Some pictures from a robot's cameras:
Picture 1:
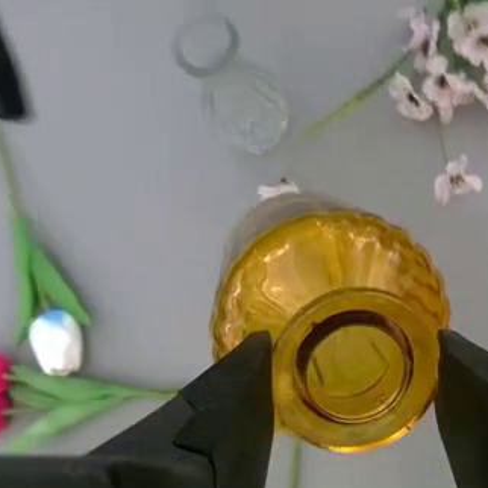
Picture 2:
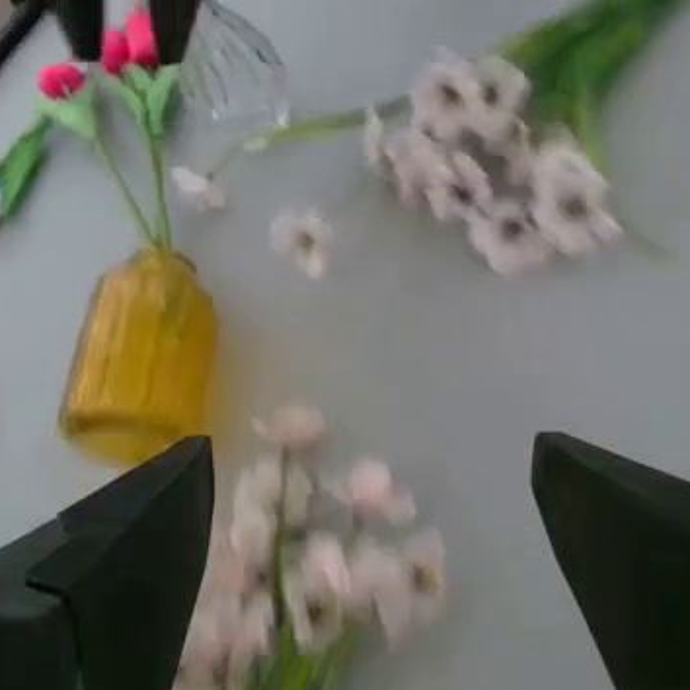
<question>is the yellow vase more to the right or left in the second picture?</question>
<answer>Left</answer>
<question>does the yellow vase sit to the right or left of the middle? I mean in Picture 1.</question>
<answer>Right</answer>
